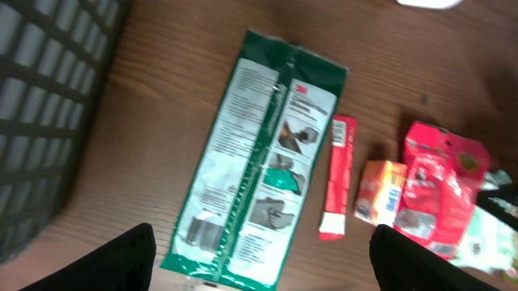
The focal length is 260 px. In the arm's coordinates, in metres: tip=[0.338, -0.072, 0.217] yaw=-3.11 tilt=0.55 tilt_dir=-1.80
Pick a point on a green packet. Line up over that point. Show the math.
Green packet: at (241, 208)
Going straight down, the gripper lands at: (232, 187)
Offset right in the picture ≈ 0.011 m
Offset up in the picture ≈ -0.024 m
Picture right, in the arm's axes = (cos(yaw), sin(yaw)) = (cos(-3.11), sin(-3.11)) = (-1.000, -0.032)
Picture up, in the arm's axes = (-sin(yaw), cos(yaw)) = (0.032, -1.000)
Move = offset right × picture right + offset up × picture up = 0.011 × (-1.000, -0.032) + (-0.024) × (0.032, -1.000) = (-0.012, 0.024) m
New position = tip + move = (0.338, -0.072) + (-0.012, 0.024) = (0.326, -0.048) m
Length of the move = √((-0.012)² + 0.024²) = 0.027 m
Already lined up (within 0.02 m)? 0.027 ≥ 0.02, so no
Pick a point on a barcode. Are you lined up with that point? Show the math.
Barcode: at (204, 233)
Going straight down, the gripper lands at: (232, 187)
Offset right in the picture ≈ -0.031 m
Offset up in the picture ≈ -0.051 m
Picture right, in the arm's axes = (cos(yaw), sin(yaw)) = (cos(-3.11), sin(-3.11)) = (-1.000, -0.032)
Picture up, in the arm's axes = (-sin(yaw), cos(yaw)) = (0.032, -1.000)
Move = offset right × picture right + offset up × picture up = -0.031 × (-1.000, -0.032) + (-0.051) × (0.032, -1.000) = (0.029, 0.052) m
New position = tip + move = (0.338, -0.072) + (0.029, 0.052) = (0.367, -0.020) m
Length of the move = √(0.029² + 0.052²) = 0.060 m
Lined up (within 0.02 m)? 0.060 ≥ 0.02, so no
